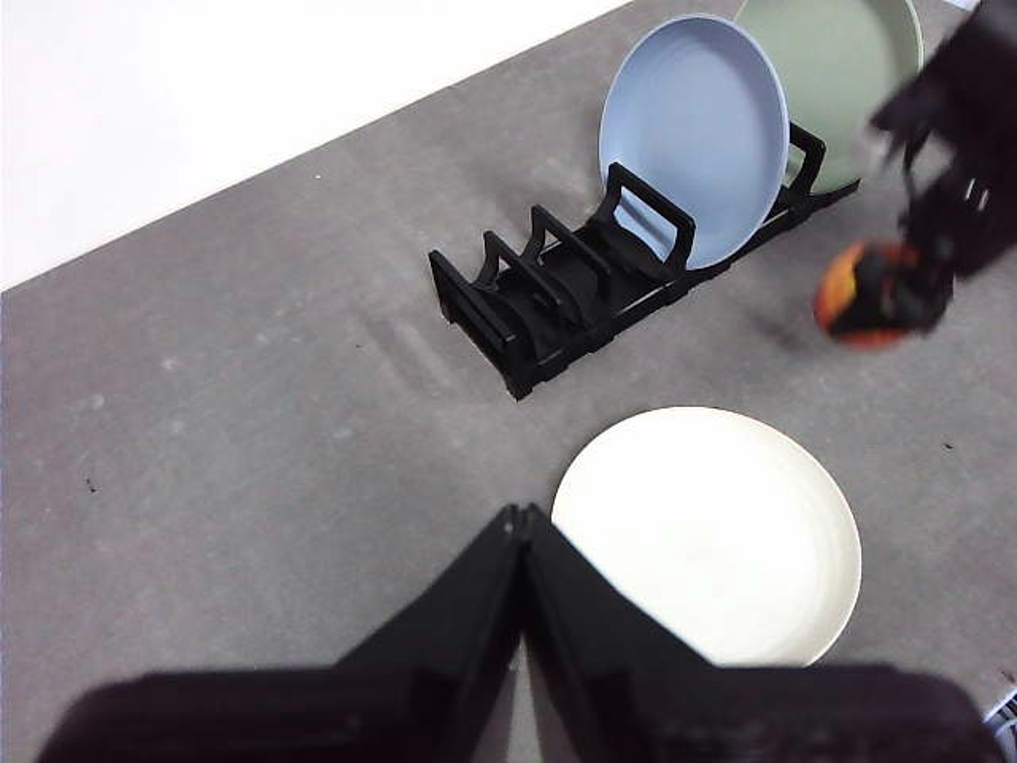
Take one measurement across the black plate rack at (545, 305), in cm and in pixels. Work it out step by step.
Physical span: about 13.1 cm
Edge pixels: (607, 180), (680, 296)
Span in the image = sqrt((680 - 607)^2 + (296 - 180)^2) = 137 px
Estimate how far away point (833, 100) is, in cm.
63.7
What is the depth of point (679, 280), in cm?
62.3
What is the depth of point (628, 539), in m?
0.505
